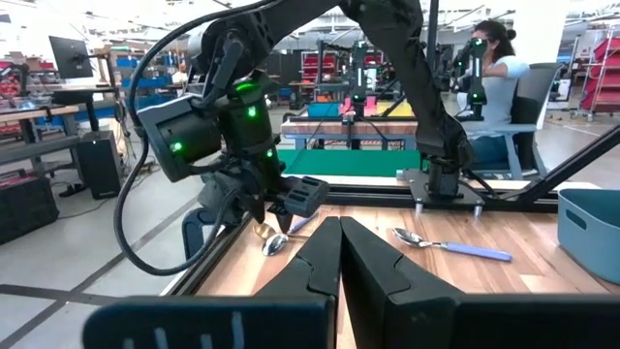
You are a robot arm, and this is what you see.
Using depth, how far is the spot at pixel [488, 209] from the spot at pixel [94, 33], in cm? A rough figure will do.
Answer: ~551 cm
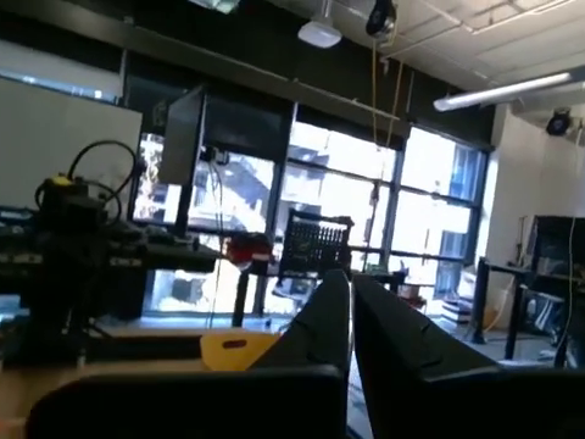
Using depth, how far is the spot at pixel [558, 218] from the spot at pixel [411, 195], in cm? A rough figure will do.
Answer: ~196 cm
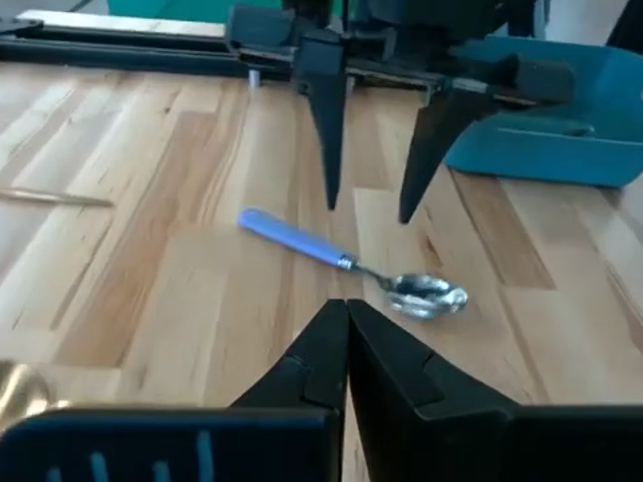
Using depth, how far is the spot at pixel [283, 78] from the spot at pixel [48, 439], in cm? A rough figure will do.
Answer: ~50 cm
